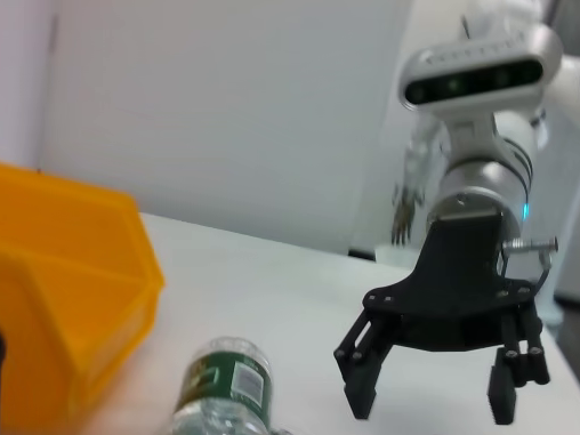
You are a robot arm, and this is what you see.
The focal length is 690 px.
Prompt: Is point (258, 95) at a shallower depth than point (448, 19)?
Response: Yep.

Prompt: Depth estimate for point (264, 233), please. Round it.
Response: 0.87 m, roughly.

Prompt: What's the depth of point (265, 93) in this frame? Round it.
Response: The depth is 0.82 m.

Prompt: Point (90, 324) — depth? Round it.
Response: 0.52 m or so.

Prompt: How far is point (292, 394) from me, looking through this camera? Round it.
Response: Point (292, 394) sits about 0.52 m away.

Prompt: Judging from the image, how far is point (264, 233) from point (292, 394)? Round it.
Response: Looks like 0.37 m.

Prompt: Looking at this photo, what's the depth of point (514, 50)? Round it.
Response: 0.41 m or so.

